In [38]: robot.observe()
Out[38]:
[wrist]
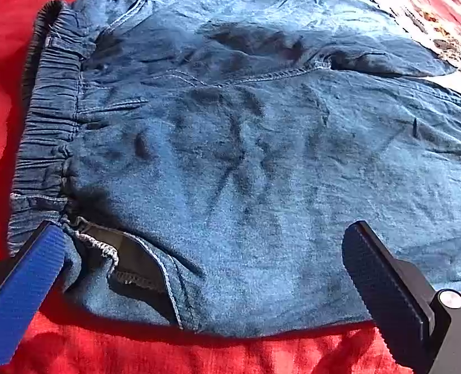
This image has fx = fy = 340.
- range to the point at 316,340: 7.6 inches
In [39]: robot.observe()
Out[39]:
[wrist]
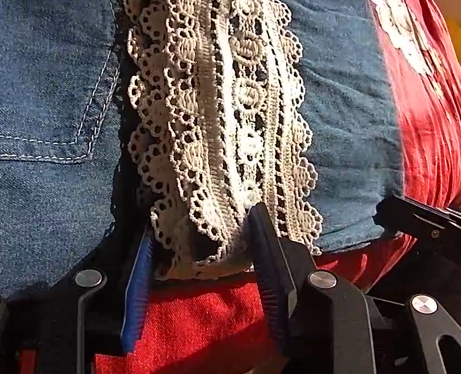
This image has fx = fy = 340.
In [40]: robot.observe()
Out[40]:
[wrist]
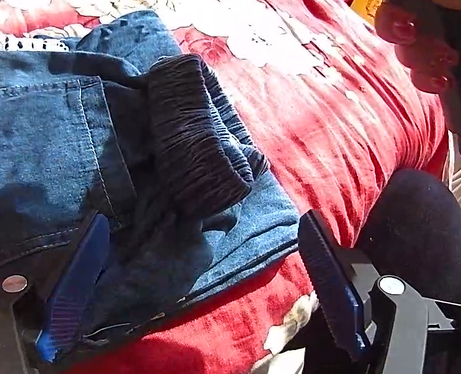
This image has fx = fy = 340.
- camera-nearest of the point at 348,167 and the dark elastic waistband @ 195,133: the dark elastic waistband @ 195,133
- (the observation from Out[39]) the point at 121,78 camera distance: 4.3 inches
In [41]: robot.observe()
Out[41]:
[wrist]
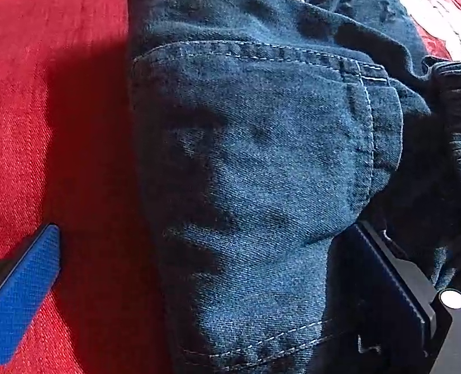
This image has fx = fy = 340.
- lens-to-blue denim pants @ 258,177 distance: 3.5 inches
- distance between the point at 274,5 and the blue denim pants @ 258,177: 3.0 inches
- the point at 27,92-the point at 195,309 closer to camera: the point at 195,309
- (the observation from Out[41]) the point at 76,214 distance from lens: 4.3 inches
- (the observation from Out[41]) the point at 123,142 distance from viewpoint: 5.0 inches
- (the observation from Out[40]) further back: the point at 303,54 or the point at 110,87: the point at 303,54
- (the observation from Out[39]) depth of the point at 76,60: 3.9 inches
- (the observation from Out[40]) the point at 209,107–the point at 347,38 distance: 12.7 inches
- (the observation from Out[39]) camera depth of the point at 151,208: 4.2 inches
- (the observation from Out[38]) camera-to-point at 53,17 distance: 8.6 inches
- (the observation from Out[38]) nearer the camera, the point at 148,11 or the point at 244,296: the point at 244,296
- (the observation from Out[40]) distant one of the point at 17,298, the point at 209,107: the point at 209,107
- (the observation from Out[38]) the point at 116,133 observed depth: 8.0 inches
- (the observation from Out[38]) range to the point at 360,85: 11.0 inches
